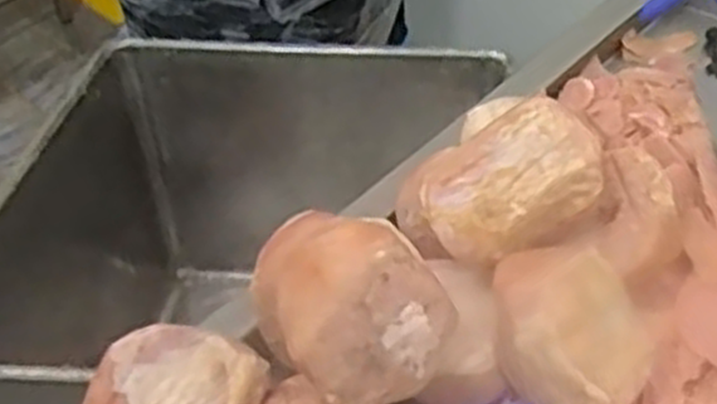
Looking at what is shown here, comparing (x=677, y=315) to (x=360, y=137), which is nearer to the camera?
(x=677, y=315)

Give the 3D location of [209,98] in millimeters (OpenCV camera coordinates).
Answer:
(-237, -167, 1514)

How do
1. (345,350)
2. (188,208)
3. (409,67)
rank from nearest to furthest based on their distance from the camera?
(345,350)
(409,67)
(188,208)

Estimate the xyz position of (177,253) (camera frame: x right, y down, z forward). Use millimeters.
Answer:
(-325, 93, 1724)

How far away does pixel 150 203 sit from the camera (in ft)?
5.40

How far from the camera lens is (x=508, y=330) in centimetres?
67.7

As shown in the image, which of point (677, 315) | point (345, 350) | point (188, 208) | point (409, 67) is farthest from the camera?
point (188, 208)

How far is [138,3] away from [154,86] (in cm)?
45.5

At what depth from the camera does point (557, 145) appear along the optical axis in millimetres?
719

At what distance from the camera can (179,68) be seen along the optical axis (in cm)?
146.9

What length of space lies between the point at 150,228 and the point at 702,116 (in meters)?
1.08

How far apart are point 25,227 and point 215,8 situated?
1.749 feet

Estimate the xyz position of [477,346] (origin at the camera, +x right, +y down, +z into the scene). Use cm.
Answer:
(9.2, 11.1, 71.1)

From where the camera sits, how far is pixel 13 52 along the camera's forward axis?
2.63 meters

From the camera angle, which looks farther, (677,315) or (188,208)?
(188,208)

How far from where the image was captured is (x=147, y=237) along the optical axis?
5.566 feet

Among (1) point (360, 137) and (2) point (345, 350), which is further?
(1) point (360, 137)

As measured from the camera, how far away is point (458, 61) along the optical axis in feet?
4.61

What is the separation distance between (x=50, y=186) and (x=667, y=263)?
112.7cm

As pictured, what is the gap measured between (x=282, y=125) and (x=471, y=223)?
0.88 metres

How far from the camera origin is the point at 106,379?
0.68 meters

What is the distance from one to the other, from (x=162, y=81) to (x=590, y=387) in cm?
98.8

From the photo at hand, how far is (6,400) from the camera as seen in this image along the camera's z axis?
3.629 ft
